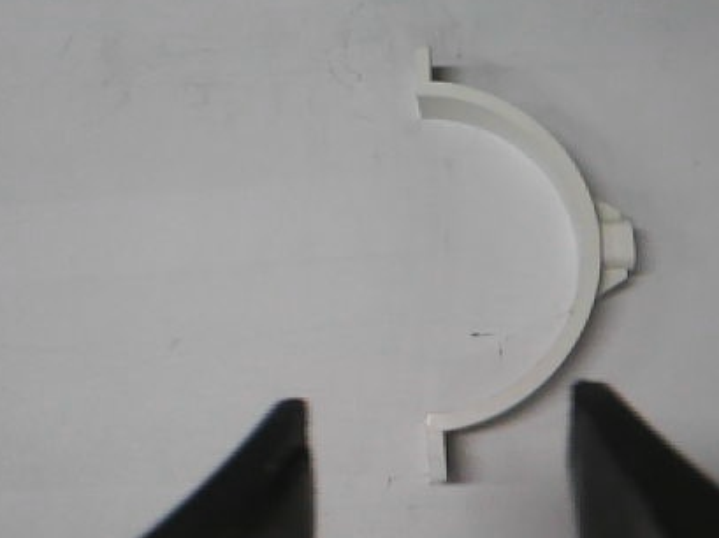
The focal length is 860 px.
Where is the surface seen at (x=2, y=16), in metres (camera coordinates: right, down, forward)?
(-0.143, -0.102, 0.360)

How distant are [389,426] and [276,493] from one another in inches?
8.26

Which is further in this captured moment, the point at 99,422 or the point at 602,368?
the point at 99,422

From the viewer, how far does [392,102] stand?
32.8 centimetres

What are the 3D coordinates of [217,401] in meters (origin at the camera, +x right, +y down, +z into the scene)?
(-0.049, 0.046, 0.310)

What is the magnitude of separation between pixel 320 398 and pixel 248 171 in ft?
0.294

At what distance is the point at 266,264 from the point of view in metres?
0.319

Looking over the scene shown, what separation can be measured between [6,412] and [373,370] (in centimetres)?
13.0

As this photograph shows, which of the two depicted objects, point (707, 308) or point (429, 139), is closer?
point (707, 308)

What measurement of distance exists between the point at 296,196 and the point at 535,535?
5.72 inches

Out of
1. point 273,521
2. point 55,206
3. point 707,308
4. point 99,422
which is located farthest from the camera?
point 55,206

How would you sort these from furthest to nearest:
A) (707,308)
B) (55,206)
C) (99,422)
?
(55,206)
(99,422)
(707,308)

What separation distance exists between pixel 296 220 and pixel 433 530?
0.389 feet

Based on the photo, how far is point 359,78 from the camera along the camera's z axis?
1.089ft

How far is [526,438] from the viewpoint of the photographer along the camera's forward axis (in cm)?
29.1

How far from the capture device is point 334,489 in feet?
0.975

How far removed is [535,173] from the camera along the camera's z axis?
1.027ft

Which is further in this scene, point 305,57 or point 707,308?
point 305,57

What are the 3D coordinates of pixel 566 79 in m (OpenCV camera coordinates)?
(0.078, -0.071, 0.319)

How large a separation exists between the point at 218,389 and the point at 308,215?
6.9cm

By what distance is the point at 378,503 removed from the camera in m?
0.294

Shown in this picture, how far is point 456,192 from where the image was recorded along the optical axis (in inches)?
12.42

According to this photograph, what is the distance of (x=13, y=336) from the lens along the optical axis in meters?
0.327
